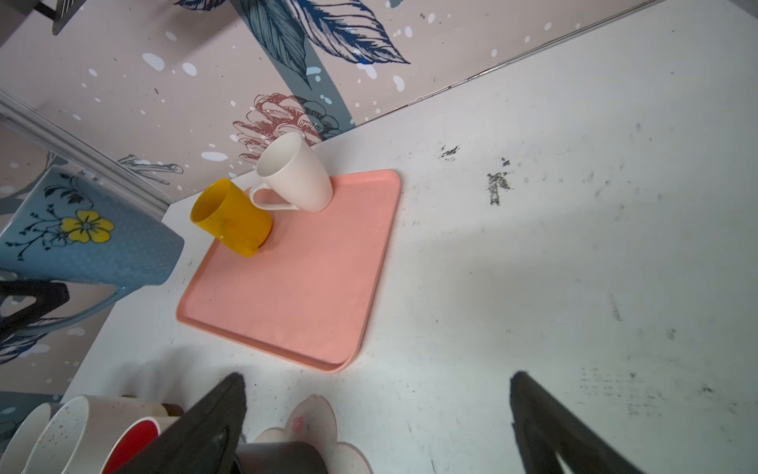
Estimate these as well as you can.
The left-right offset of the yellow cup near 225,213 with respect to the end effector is 22.3 centimetres to the left.
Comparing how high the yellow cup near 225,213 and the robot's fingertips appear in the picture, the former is higher.
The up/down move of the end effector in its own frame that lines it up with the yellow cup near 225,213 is 6.5 centimetres down.
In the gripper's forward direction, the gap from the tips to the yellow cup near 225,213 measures 30.6 centimetres.
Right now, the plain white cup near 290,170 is 31.8 centimetres from the gripper tips.
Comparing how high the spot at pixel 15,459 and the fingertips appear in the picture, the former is lower.
